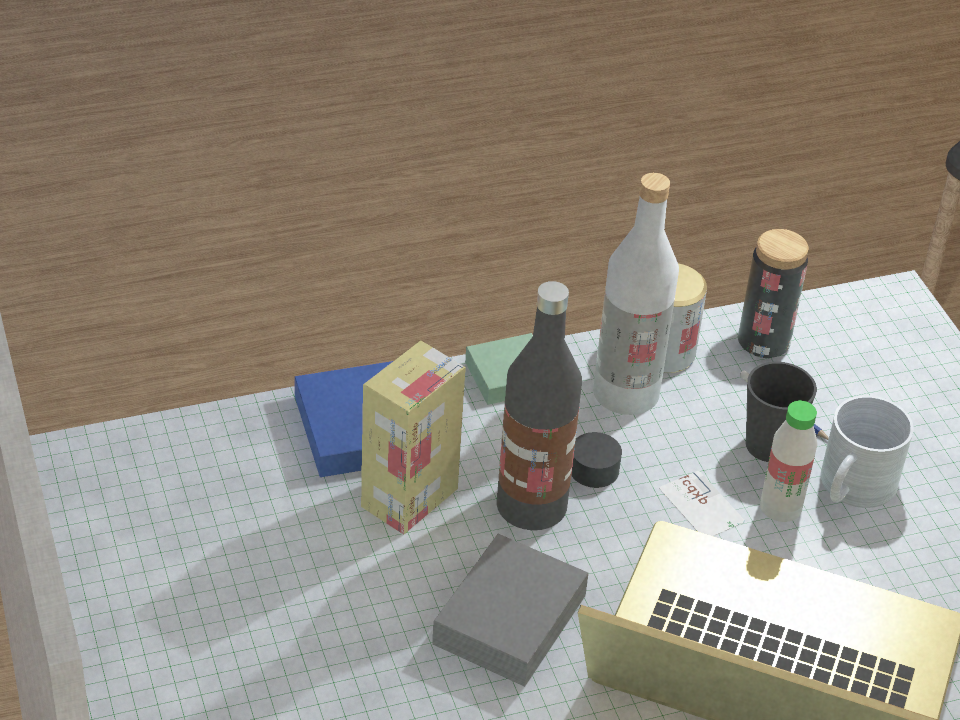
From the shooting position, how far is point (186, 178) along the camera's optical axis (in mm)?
3888

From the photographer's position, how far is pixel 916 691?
197.7 cm

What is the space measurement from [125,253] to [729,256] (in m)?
1.13

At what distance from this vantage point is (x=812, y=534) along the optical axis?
2140 mm

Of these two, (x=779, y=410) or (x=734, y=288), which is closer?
(x=779, y=410)

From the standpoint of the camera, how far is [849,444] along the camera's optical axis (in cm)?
212.4

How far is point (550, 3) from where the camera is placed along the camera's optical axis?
440.6cm

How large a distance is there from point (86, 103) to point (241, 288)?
65.5 cm

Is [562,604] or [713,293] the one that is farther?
[713,293]

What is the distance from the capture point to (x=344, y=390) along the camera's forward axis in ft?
7.28

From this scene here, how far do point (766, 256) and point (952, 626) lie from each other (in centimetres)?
46.4

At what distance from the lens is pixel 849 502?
217.2 centimetres

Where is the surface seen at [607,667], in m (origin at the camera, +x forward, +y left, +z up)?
(1.918, -0.122, -0.293)

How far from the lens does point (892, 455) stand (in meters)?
2.12

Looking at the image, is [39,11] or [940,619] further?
[39,11]

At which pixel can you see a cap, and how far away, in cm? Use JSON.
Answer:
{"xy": [596, 460], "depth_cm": 216.2}

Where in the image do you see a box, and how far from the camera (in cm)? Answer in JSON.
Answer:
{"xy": [411, 436], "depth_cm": 201.7}

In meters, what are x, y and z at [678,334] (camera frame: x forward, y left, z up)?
(2.268, -0.224, 0.029)

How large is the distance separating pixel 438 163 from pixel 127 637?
6.882 ft
